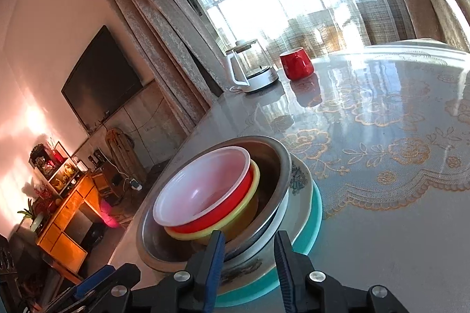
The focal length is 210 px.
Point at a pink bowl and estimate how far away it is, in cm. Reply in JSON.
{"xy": [201, 186], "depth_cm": 24.1}
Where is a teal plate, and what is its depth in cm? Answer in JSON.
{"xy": [267, 282], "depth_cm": 15.6}
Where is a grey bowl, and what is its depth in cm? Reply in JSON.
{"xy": [168, 255], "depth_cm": 18.0}
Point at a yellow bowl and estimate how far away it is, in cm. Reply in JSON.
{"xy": [237, 215], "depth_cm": 17.0}
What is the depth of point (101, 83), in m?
1.246
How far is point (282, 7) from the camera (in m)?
0.800
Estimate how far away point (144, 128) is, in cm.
150.6
